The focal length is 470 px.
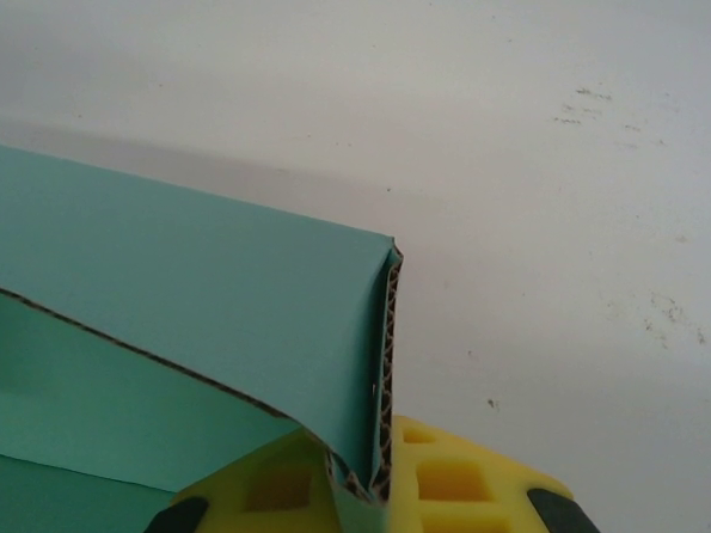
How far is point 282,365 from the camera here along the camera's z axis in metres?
0.07

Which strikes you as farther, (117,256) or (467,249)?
(467,249)

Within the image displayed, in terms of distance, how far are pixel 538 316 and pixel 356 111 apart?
5.14 inches

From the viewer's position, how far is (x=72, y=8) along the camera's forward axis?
237mm

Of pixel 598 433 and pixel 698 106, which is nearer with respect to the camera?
pixel 598 433

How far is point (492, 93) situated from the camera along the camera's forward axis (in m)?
0.26

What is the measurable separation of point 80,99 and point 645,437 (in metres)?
0.28

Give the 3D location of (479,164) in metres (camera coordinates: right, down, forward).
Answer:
(0.062, -0.051, 0.231)

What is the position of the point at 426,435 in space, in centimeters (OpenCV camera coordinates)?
(1.2, 2.9, 8.1)

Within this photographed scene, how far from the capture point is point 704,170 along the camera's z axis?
9.99 inches

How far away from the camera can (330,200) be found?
0.21 metres

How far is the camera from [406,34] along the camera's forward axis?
268 millimetres

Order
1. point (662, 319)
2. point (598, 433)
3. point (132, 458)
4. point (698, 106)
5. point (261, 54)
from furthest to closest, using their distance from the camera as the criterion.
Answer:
point (698, 106) > point (261, 54) > point (662, 319) > point (598, 433) > point (132, 458)

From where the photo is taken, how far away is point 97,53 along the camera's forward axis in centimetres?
22.6

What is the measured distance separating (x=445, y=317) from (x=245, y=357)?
5.13 inches

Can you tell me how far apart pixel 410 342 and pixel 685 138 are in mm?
211

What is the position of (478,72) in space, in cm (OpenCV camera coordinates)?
(7.0, -11.0, 26.2)

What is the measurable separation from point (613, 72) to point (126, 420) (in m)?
0.31

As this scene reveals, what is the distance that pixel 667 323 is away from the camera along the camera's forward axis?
0.21 m

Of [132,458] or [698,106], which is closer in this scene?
[132,458]

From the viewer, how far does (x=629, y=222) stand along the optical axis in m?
0.23

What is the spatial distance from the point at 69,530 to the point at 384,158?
7.26 inches

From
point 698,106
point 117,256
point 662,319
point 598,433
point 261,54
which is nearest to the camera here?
point 117,256
